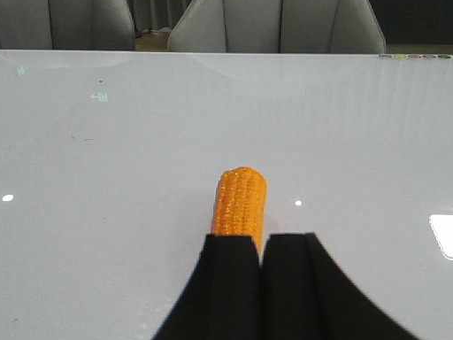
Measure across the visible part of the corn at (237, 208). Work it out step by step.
Real span ≈ 4.2 cm
Edges: (215, 205), (264, 212)
Span in pixels = √((264 - 215)² + (212 - 205)²) = 49 px
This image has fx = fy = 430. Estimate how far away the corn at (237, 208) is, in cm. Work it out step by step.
Depth = focal length · real span / span in pixels = 430 · 4.2 / 49 = 36.9 cm
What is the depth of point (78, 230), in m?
0.393
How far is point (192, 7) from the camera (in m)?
0.996
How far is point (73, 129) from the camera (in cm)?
57.8
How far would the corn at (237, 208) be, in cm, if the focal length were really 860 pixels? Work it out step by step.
Depth = focal length · real span / span in pixels = 860 · 4.2 / 49 = 73.7 cm
